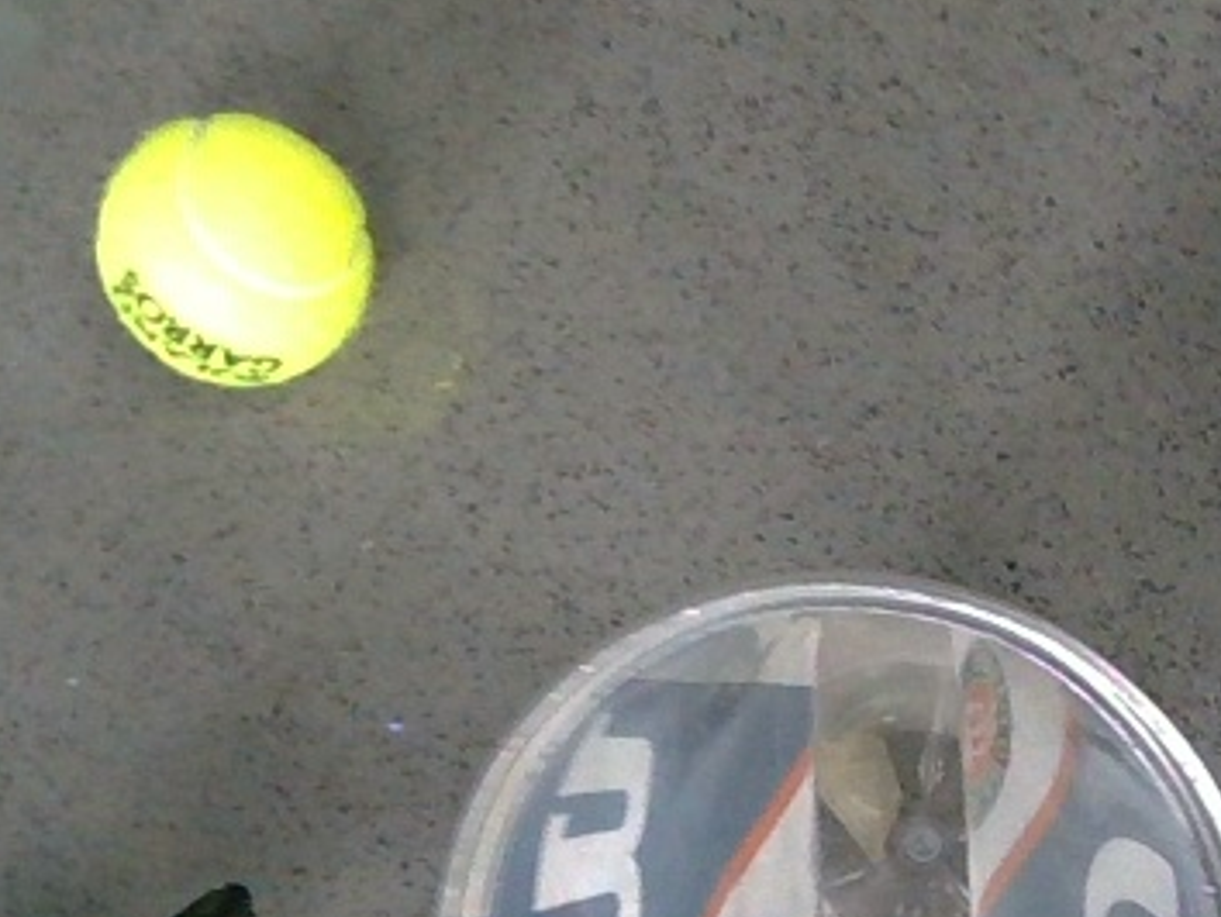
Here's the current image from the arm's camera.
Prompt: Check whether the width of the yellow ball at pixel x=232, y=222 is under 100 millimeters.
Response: Yes

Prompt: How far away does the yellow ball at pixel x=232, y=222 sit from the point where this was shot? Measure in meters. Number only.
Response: 0.34

